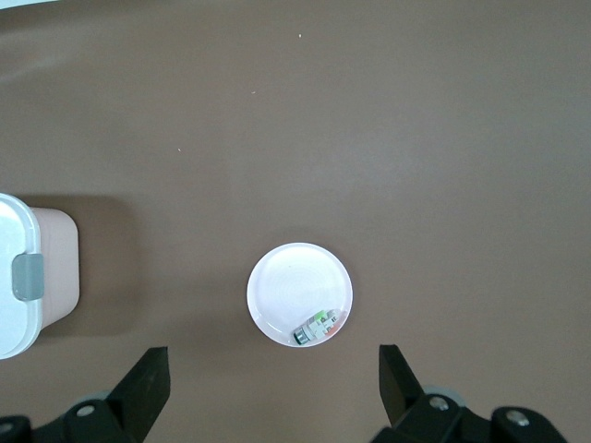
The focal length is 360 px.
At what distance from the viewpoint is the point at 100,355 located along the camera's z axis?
2.165 feet

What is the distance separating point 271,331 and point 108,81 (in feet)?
1.776

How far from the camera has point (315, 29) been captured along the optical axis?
0.629 meters

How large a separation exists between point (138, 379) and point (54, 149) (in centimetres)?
68.4

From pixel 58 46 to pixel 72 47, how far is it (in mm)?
26

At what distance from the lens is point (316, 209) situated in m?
0.640

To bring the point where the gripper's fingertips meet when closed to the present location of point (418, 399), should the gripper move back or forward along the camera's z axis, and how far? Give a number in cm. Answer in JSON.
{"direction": "back", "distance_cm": 5.3}

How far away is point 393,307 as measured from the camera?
64.2 cm

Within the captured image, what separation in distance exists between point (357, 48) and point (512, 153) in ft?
1.083

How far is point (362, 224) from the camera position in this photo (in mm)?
639

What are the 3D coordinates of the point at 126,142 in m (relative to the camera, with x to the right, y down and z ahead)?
(-0.310, -0.146, 0.646)

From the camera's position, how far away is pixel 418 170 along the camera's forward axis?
0.633 meters

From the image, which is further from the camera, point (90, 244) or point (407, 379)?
point (90, 244)

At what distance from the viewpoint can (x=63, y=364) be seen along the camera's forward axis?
663mm

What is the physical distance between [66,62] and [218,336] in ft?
1.875

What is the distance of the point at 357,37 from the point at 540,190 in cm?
42.3

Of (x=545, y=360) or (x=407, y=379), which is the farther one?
(x=545, y=360)

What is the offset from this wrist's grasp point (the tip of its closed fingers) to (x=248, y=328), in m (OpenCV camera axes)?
(-0.078, 0.132, 0.487)

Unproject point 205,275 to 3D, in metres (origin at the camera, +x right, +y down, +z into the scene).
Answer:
(-0.168, 0.096, 0.650)

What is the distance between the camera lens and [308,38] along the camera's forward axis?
0.630 m

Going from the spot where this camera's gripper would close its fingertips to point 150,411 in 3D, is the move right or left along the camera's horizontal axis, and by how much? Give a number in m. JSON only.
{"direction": "left", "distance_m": 0.044}

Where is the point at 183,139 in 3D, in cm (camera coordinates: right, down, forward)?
(-20.6, -15.0, 64.3)

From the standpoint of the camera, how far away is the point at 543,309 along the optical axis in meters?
0.634

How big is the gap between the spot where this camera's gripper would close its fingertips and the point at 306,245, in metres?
0.474

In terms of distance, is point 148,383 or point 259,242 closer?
point 148,383
